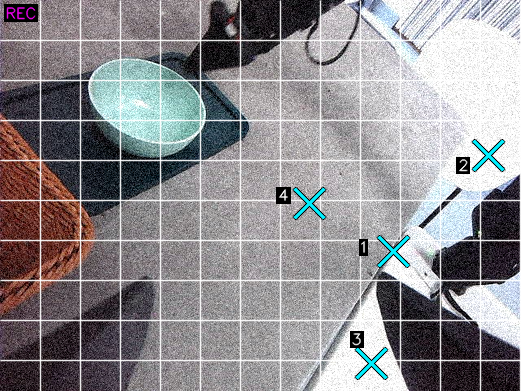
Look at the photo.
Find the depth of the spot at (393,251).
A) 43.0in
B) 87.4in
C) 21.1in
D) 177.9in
C
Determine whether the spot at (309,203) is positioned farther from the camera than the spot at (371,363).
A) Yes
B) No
A
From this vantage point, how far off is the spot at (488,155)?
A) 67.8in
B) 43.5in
B
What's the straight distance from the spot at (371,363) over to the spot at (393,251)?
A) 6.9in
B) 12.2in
A
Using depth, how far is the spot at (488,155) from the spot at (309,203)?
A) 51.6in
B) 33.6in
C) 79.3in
B
